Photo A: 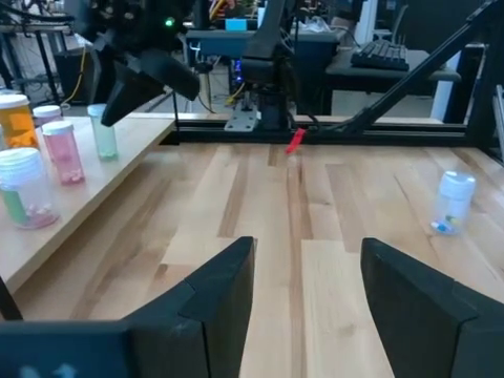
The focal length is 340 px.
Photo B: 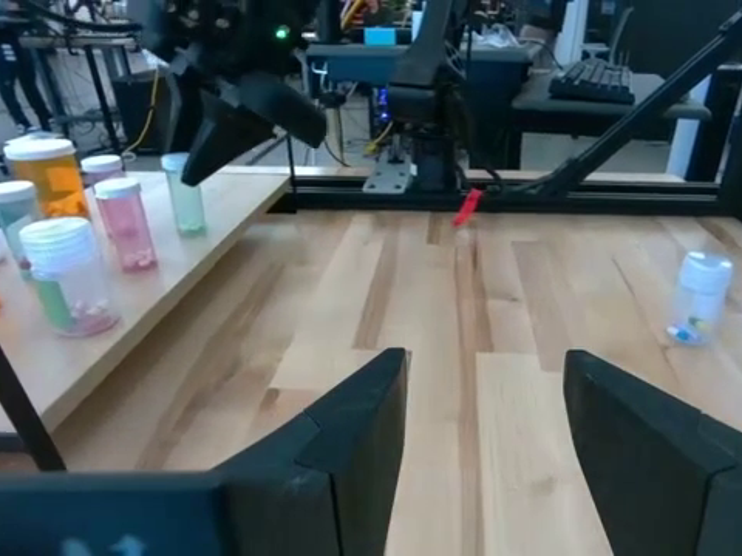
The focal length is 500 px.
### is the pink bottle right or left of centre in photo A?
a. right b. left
b. left

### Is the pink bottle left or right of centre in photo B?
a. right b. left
b. left

